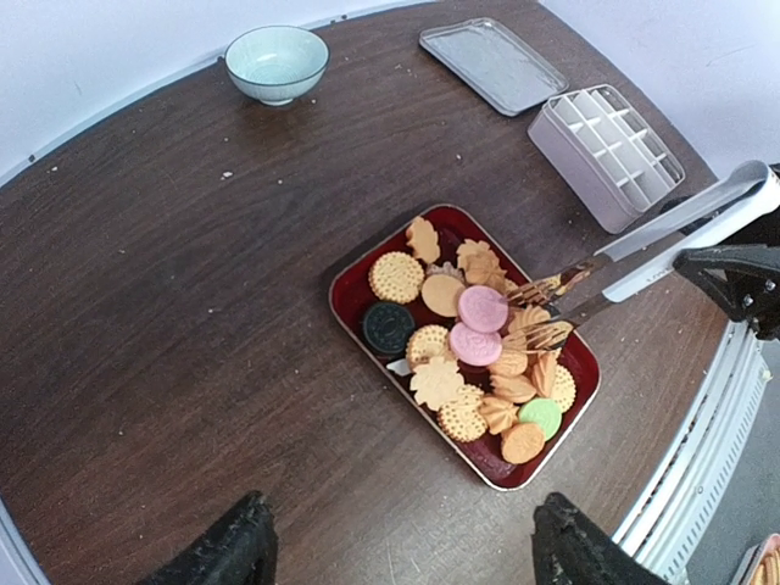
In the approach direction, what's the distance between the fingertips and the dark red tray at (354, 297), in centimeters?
about 26.0 centimeters
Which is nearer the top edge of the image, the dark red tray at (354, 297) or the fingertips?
the dark red tray at (354, 297)
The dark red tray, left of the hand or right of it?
left
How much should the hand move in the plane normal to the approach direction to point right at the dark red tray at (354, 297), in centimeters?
left 4.4 centimeters, then down 5.3 centimeters
